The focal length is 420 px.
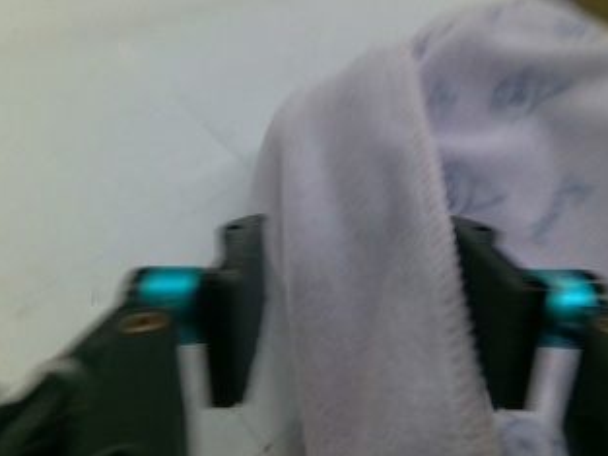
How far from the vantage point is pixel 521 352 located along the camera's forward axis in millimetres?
67

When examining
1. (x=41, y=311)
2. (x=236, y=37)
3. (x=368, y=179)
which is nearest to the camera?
(x=368, y=179)

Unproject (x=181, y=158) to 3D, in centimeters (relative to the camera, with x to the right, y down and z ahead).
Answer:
(-4.8, -2.7, 16.7)

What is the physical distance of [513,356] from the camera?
2.65 inches

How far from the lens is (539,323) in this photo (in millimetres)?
68

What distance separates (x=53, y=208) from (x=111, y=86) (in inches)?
2.83

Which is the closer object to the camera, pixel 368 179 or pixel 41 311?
pixel 368 179

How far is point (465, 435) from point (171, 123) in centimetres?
15.7

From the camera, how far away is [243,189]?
161 millimetres

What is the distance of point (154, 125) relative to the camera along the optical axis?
0.18m

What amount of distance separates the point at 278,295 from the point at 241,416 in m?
0.03

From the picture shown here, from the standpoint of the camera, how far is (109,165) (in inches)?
6.27

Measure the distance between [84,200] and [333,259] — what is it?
0.10 meters

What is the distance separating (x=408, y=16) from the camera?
273 millimetres

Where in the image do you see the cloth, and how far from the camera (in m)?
[368, 288], 0.092 m

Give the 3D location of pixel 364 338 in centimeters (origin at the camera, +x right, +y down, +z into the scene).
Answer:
(1.3, 2.3, 8.9)

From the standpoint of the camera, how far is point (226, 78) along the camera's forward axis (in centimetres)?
20.3

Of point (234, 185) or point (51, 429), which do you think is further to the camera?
point (234, 185)
